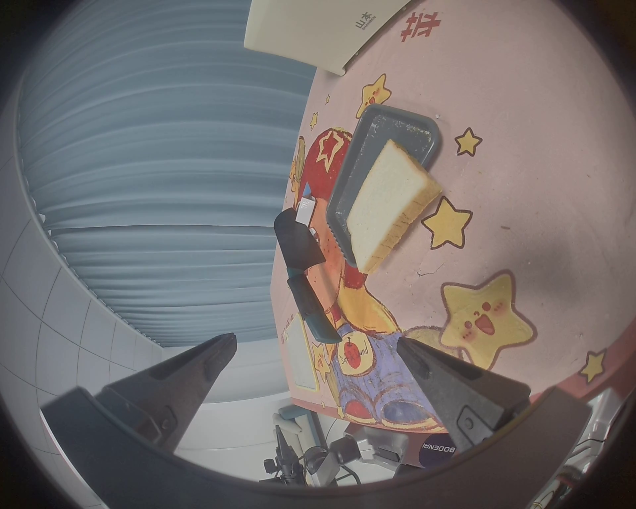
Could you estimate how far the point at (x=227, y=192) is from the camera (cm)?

92.3 cm.

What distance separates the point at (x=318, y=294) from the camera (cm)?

30.7 cm or so.

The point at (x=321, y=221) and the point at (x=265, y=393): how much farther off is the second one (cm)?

My estimate is 244.2 cm.

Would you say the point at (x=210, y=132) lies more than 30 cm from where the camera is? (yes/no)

Yes

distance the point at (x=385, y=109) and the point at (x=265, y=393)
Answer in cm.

Somewhere around 402.1 cm.

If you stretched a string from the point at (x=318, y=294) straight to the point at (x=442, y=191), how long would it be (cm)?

approx 25.2 cm

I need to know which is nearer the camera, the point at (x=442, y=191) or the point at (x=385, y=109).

Closer: the point at (x=442, y=191)

